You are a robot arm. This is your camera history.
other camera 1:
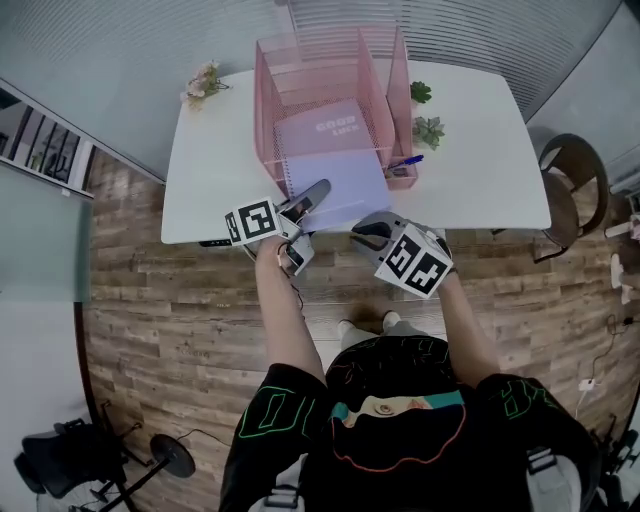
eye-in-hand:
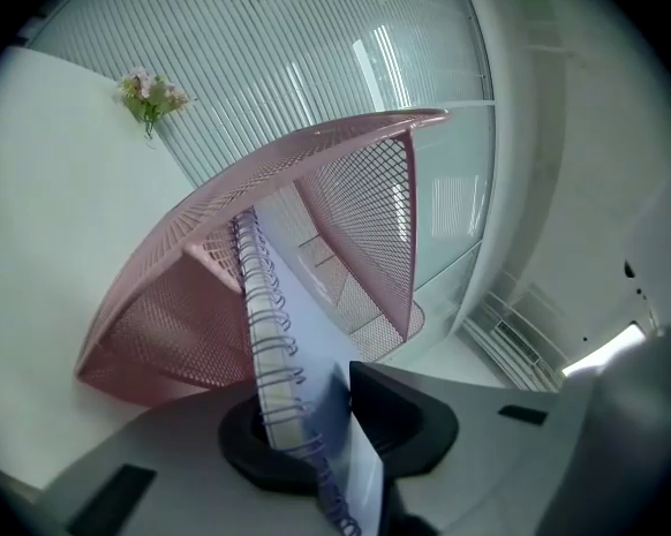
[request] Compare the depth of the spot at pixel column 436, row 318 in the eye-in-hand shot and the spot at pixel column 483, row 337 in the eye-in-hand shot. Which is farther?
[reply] the spot at pixel column 483, row 337 in the eye-in-hand shot
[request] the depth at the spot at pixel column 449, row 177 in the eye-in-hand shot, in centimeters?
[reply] 80.8 cm
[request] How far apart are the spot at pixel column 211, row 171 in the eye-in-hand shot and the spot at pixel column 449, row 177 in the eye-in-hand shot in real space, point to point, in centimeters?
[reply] 109.3 cm
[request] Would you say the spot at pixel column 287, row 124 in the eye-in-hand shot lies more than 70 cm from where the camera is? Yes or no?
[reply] no
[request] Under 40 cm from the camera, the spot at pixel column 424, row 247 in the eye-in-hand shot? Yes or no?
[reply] no
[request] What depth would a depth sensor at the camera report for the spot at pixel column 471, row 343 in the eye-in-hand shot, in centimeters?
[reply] 242.8 cm
